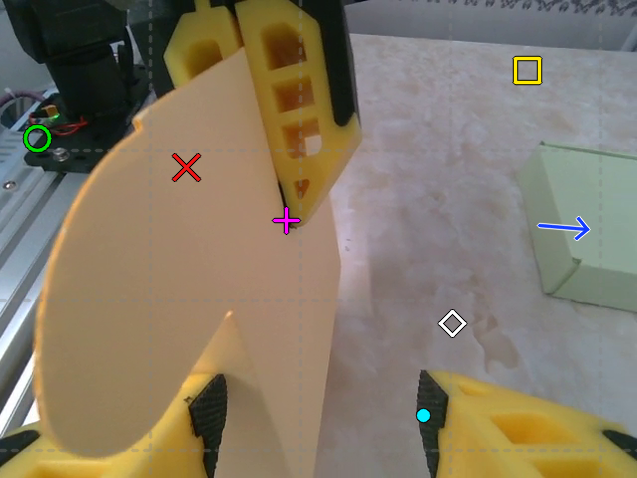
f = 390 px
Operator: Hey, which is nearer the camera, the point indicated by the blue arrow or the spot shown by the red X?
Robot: the spot shown by the red X
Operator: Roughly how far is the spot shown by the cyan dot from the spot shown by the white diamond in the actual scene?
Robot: 0.202 m
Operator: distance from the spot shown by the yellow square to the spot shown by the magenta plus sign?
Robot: 0.579 m
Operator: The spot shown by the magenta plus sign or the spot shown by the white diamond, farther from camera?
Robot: the spot shown by the white diamond
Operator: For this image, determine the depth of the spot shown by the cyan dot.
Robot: 0.090 m
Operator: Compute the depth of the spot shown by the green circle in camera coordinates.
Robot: 0.388 m
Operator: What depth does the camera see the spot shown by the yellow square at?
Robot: 0.552 m
